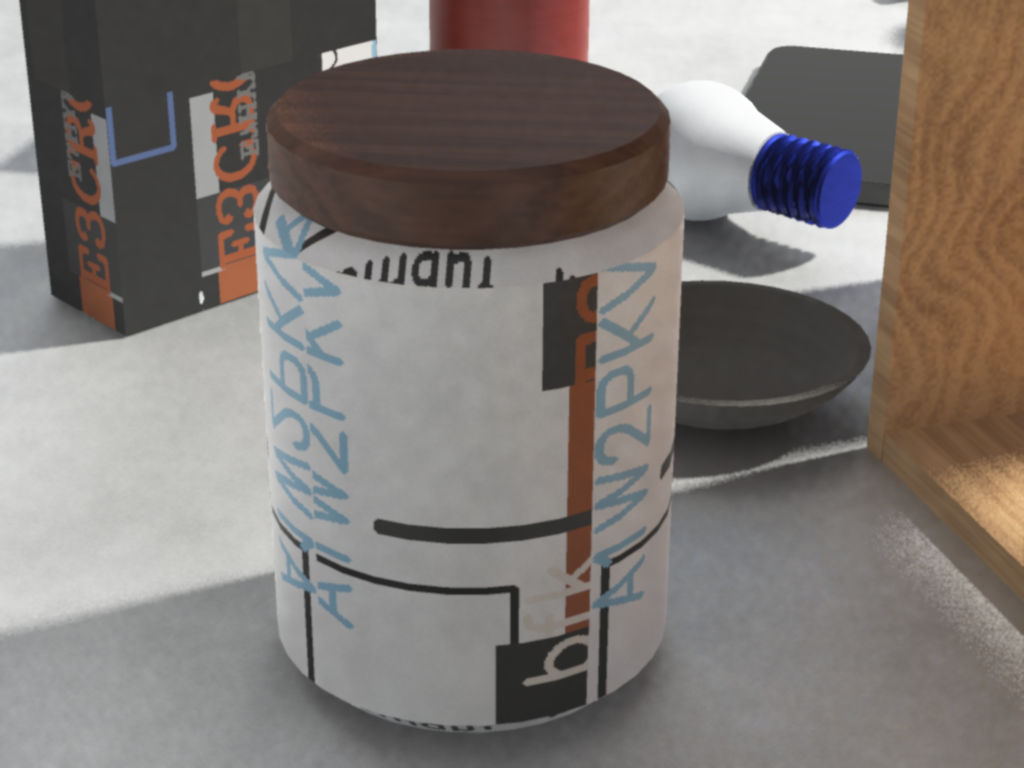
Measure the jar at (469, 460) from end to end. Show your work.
Real size: about 13.8 cm
Edge pixels: (469, 49), (469, 731)
Size in pixels = 731 - 49 = 682 px
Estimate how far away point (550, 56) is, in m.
0.403
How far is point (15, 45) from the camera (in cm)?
82.4
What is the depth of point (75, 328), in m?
0.570
